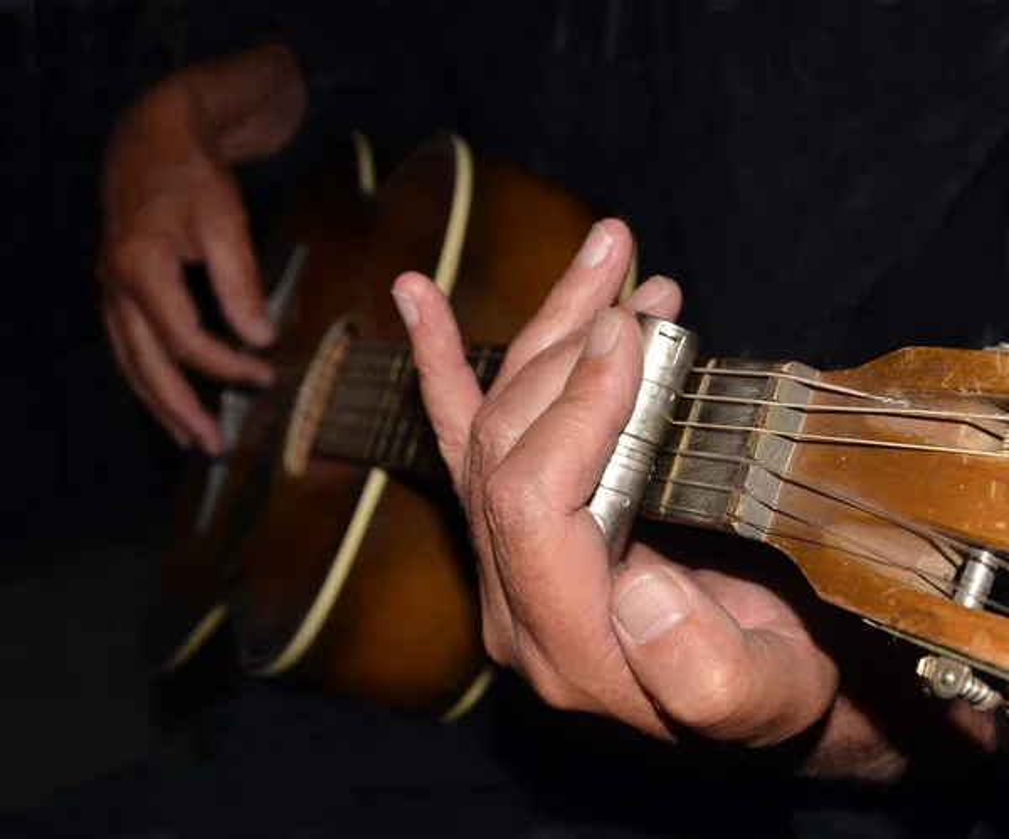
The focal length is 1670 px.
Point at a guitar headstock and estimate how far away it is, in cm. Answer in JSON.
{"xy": [897, 500], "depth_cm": 46.7}
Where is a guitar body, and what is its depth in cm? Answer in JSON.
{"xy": [330, 518], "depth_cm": 73.5}
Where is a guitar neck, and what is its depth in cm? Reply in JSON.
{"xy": [681, 463], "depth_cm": 51.4}
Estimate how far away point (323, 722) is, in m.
0.84
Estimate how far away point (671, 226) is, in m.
0.78
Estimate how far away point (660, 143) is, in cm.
78.5
